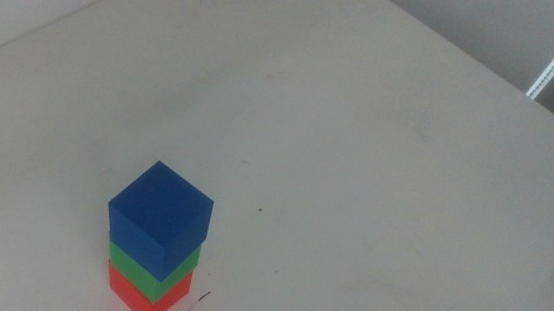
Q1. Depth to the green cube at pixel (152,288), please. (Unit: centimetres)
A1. 42.8 cm.

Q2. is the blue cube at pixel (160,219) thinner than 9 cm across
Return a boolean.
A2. True

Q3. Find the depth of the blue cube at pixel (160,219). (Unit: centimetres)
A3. 38.4 cm.

